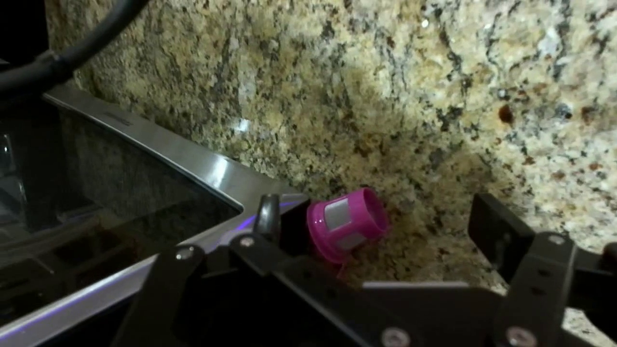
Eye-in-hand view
**Question:** What's the depth to pixel x=530, y=116 in centimetres? A rough figure will do. Don't use digits.
**Answer:** Twenty centimetres.

**Question:** What's the depth to pixel x=564, y=217 in centimetres? A rough figure will do. Don't use digits.
**Answer:** Twenty-one centimetres.

**Question:** What's the depth to pixel x=87, y=130 in centimetres? A rough figure will do. Don't use digits.
**Answer:** Thirty-five centimetres.

**Question:** What's the depth to pixel x=379, y=286 in centimetres? A rough figure will do. Don't use digits.
**Answer:** Ten centimetres.

**Question:** What's the depth to pixel x=174, y=37 in centimetres? A rough figure will do. Don't use digits.
**Answer:** Thirty-six centimetres.

